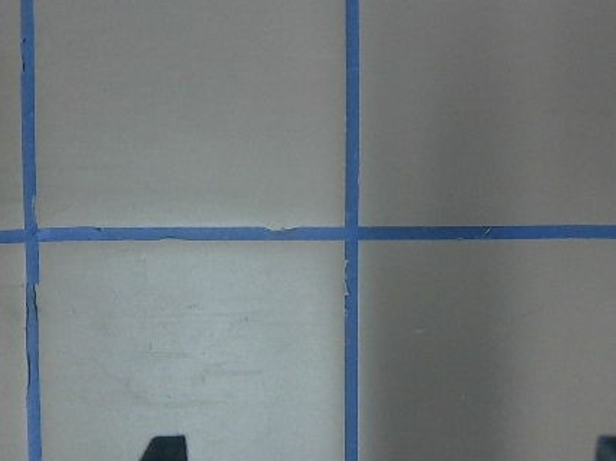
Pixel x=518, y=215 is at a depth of forty-nine centimetres.
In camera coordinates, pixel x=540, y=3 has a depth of forty-eight centimetres.
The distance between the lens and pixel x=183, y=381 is fifty-one centimetres.
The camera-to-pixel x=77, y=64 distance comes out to fifty centimetres.
